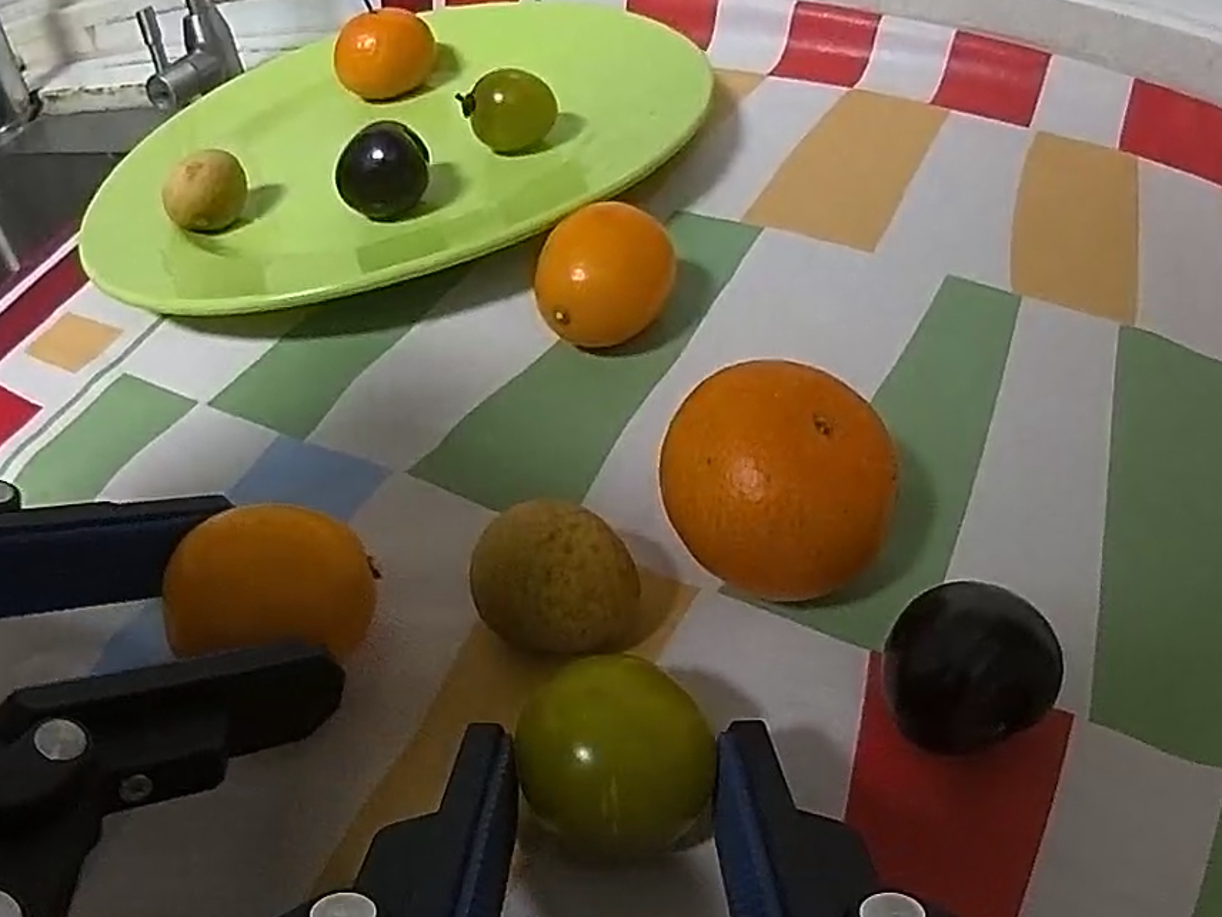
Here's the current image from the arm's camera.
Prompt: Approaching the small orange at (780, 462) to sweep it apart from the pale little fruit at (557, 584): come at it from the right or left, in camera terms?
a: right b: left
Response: b

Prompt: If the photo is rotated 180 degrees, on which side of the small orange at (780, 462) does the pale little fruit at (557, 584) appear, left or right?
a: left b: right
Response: b

